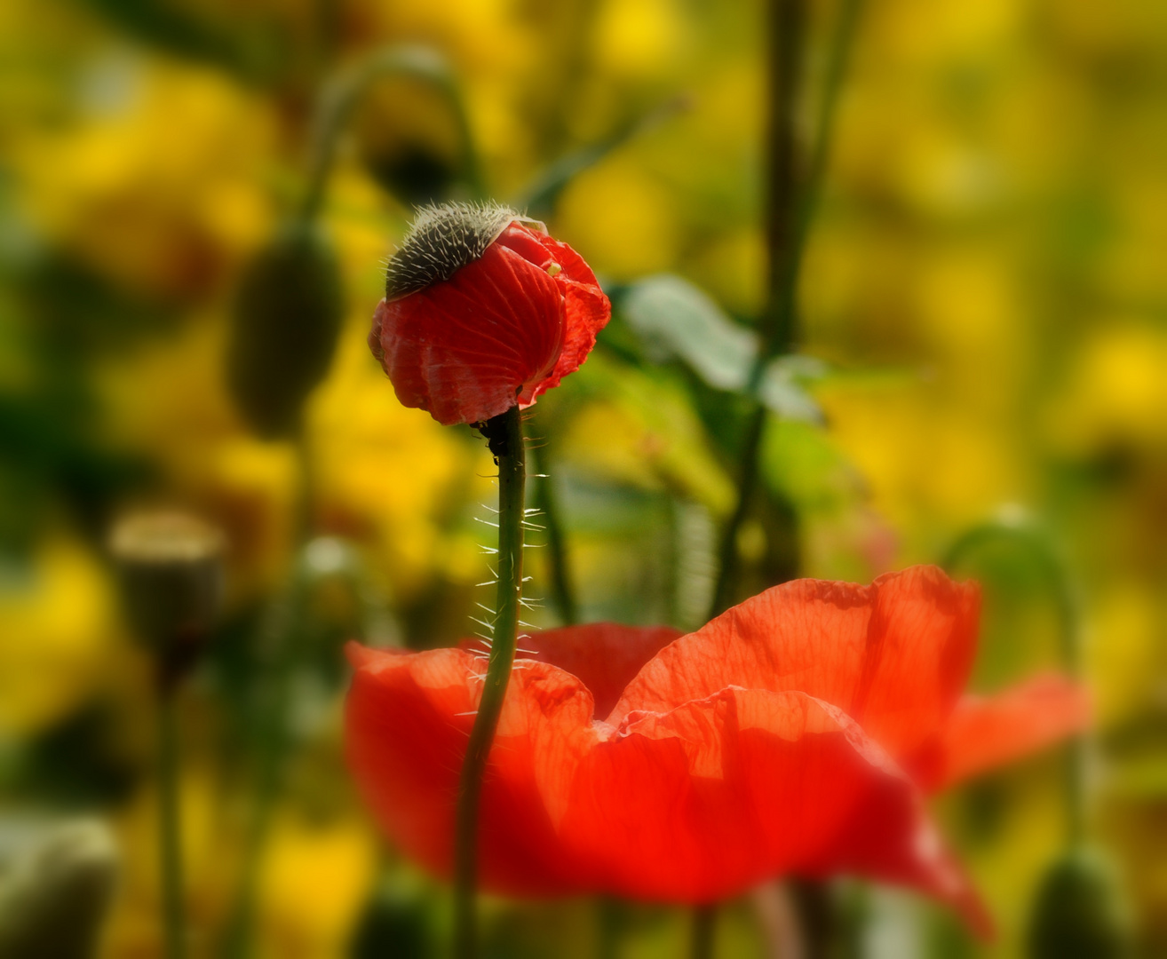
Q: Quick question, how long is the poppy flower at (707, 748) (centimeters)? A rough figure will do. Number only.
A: 7
